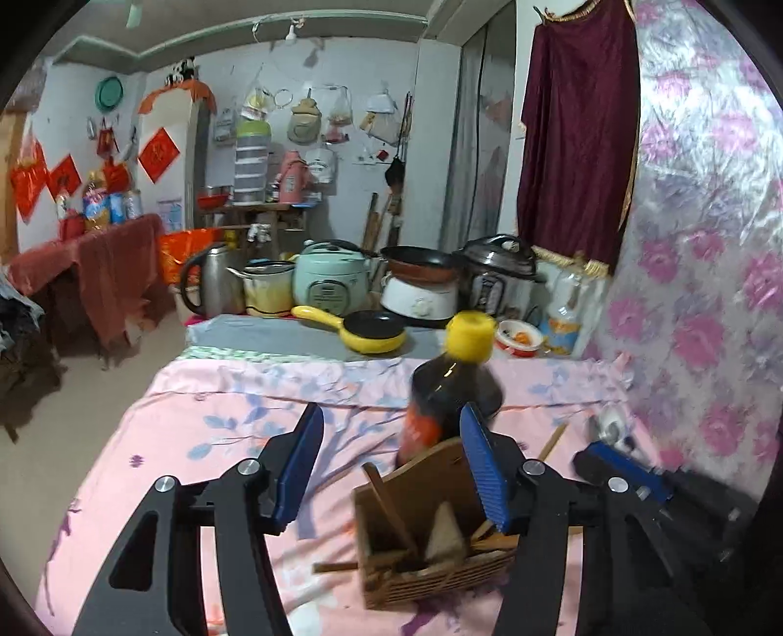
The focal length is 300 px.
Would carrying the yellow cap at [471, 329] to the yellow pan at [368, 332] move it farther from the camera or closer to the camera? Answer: farther
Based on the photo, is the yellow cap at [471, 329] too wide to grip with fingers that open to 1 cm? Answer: Yes.
